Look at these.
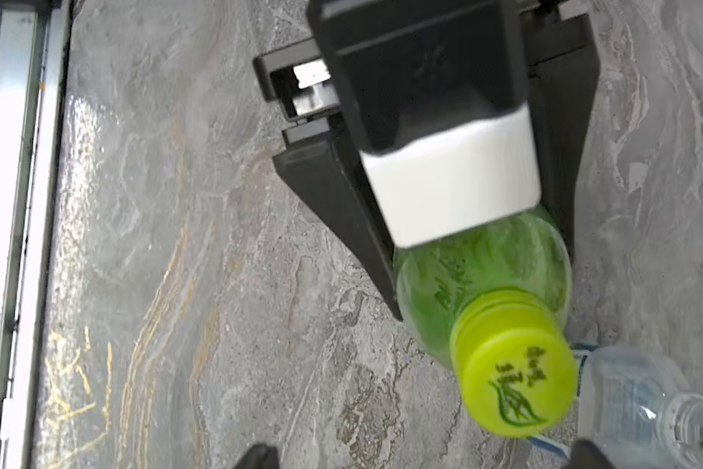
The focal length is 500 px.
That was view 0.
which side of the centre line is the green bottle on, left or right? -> right
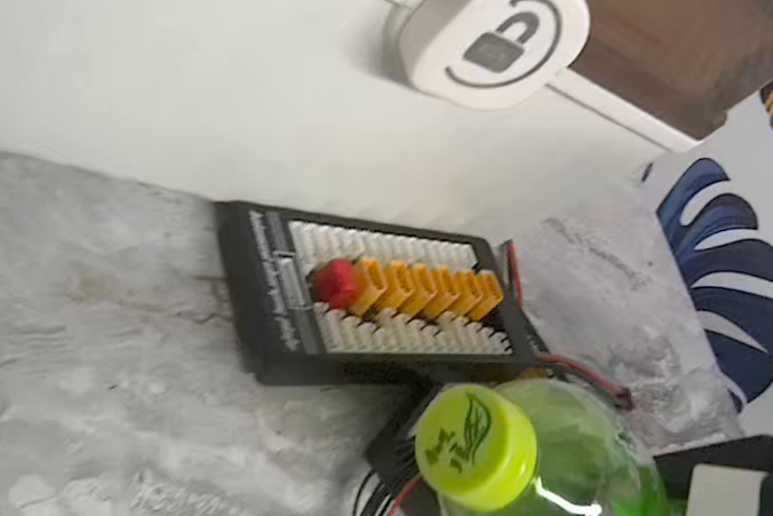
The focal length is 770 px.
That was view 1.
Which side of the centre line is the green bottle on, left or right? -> right
